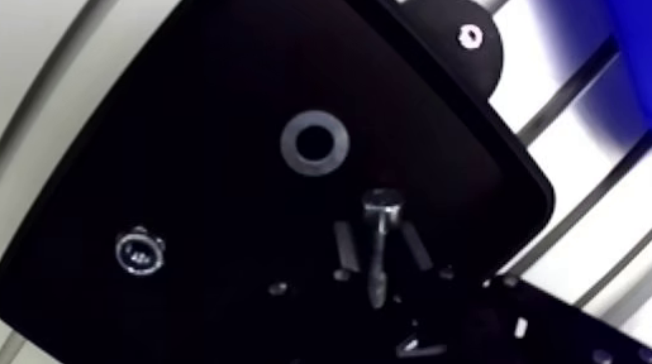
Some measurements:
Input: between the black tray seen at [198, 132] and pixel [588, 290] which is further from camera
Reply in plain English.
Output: pixel [588, 290]
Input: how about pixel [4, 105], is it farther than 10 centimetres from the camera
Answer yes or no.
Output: yes
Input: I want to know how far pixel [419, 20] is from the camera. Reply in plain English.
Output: The camera is 15.1 centimetres from pixel [419, 20].
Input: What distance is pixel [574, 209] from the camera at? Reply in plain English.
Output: Pixel [574, 209] sits about 20.2 centimetres away.
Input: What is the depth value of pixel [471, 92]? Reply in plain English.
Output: Pixel [471, 92] sits about 15.9 centimetres away.
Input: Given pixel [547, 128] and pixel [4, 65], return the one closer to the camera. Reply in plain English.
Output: Pixel [4, 65] sits closer.
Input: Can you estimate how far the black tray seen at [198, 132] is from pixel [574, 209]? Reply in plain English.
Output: It comes to 16.5 centimetres.
